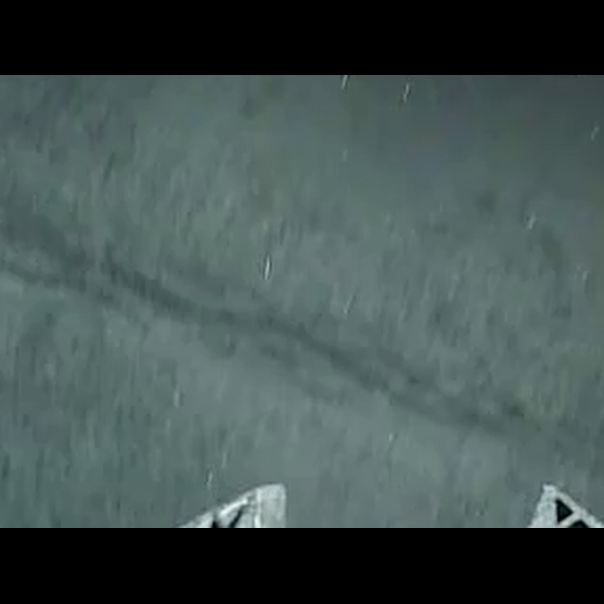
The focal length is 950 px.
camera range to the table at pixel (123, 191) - 0.230m
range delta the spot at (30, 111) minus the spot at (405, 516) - 0.040m
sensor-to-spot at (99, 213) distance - 0.225m
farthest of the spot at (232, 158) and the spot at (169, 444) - the spot at (232, 158)
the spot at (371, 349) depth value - 0.218m
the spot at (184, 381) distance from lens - 0.206m
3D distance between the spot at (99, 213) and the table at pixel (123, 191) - 0.008m
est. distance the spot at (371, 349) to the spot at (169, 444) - 0.051m
